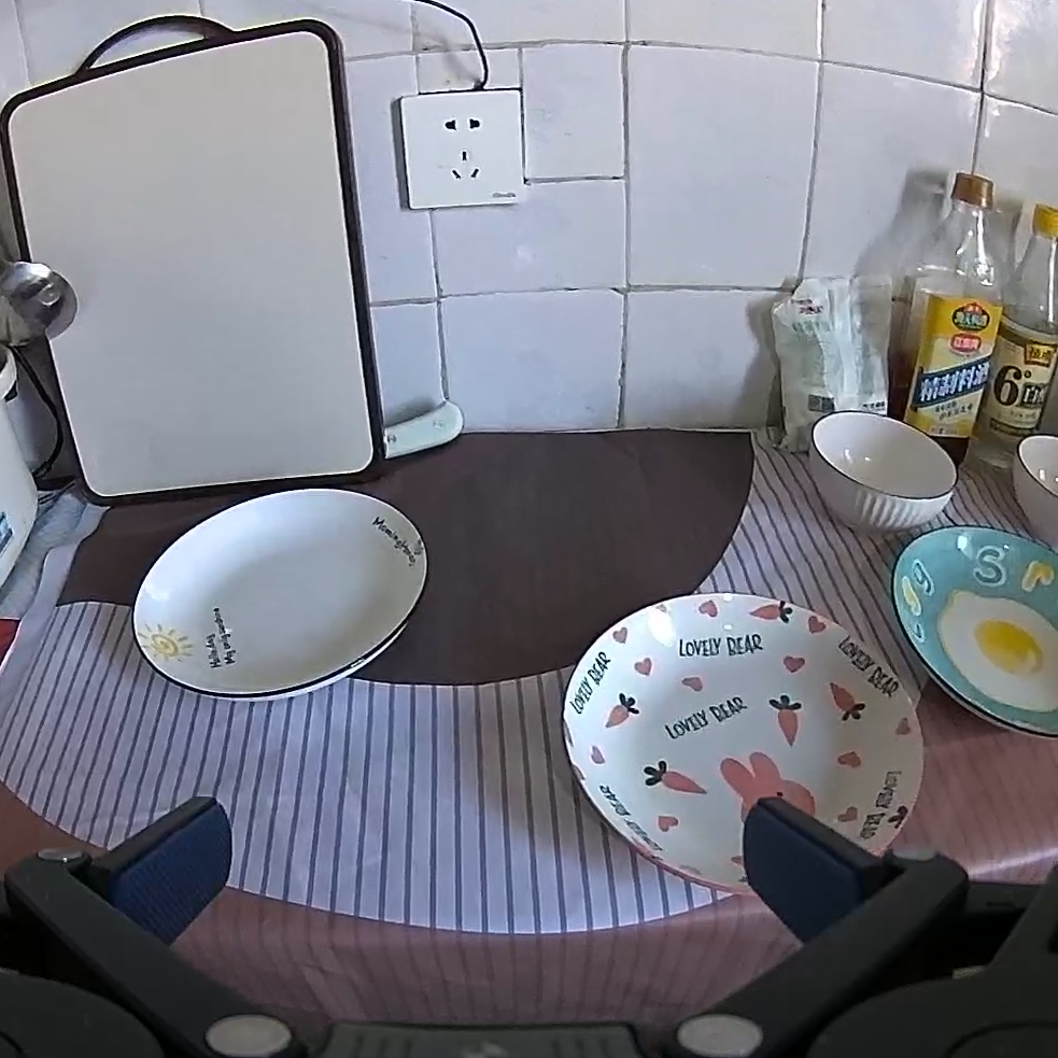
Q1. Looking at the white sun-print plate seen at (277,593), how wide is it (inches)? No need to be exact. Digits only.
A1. 8

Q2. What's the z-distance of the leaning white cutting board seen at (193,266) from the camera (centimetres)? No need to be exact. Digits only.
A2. 53

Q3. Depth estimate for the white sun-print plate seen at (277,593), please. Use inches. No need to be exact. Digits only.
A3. 21

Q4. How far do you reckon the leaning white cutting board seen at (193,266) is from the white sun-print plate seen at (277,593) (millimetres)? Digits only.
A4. 260

